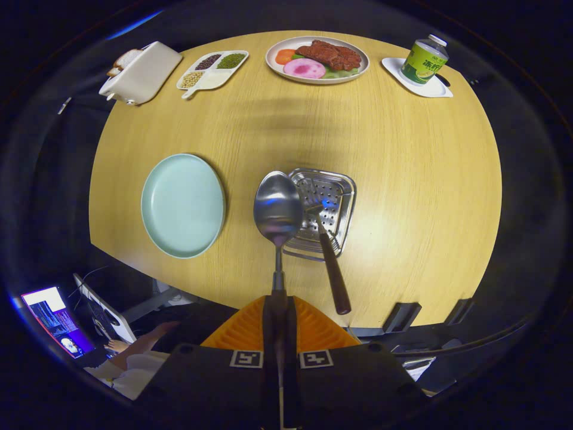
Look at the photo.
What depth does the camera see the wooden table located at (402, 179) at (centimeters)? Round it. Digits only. 27
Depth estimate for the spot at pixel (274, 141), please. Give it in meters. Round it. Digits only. 0.30
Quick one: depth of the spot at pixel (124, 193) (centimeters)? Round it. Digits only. 36
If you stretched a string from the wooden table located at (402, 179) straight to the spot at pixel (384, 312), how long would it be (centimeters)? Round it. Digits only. 27
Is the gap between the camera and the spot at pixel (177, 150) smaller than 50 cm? Yes.
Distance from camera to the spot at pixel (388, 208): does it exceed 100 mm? Yes.
